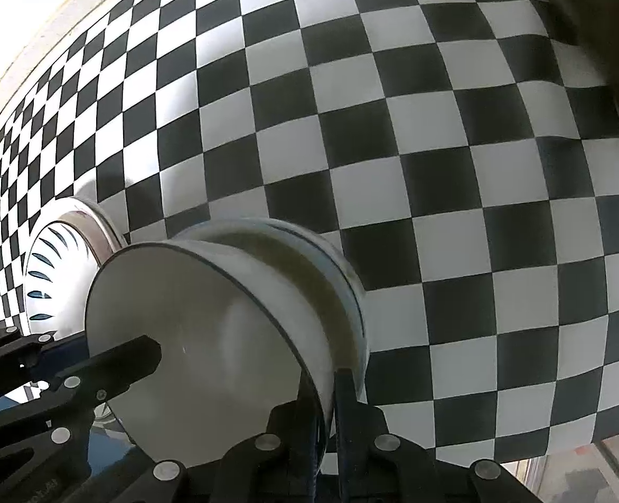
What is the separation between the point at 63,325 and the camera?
25.2 cm

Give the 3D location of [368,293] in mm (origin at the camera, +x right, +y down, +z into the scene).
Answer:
(34, 24, 185)

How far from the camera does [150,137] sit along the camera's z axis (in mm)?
228

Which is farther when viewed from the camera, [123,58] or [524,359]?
[123,58]

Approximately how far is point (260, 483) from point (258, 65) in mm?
231

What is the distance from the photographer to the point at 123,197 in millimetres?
239

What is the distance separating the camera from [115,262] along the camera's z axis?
105 mm

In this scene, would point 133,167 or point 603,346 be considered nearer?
point 603,346

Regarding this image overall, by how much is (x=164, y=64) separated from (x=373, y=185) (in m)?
0.207

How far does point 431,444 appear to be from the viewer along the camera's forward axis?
17.6cm

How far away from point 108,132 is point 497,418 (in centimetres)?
38.6

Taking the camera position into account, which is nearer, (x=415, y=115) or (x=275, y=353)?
(x=275, y=353)

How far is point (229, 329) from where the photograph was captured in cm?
15.2

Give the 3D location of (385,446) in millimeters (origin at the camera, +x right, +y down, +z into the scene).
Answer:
(18, 47, 68)

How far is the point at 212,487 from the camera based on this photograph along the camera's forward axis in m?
0.058

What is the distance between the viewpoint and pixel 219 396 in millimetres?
146

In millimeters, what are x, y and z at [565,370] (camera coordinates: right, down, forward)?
(162, 69, 148)

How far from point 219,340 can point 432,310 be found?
0.385 feet

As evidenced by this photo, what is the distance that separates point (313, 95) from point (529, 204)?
0.144 meters

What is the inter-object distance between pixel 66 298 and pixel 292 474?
300 millimetres

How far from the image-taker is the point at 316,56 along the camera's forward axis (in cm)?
18.7
